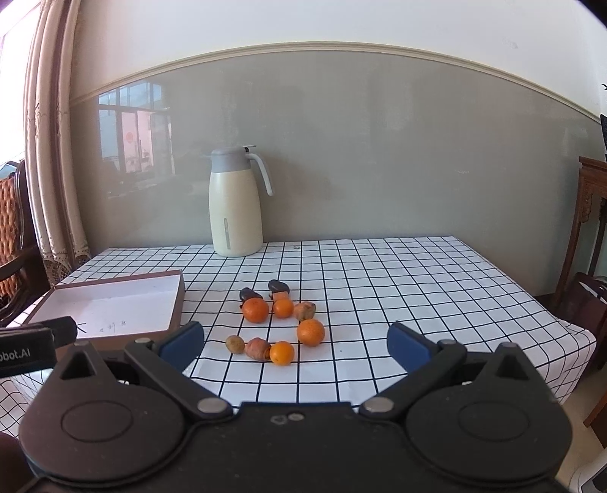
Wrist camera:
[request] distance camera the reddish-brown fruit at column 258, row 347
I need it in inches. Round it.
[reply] Around 14in
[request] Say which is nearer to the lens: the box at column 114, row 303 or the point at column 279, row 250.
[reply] The box at column 114, row 303
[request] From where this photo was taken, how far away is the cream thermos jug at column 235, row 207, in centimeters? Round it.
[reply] Around 66cm
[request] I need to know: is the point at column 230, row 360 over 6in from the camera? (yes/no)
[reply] Yes
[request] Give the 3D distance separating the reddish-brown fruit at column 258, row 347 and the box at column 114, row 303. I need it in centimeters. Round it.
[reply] Around 35cm
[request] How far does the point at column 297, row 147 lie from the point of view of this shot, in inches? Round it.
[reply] Around 28in
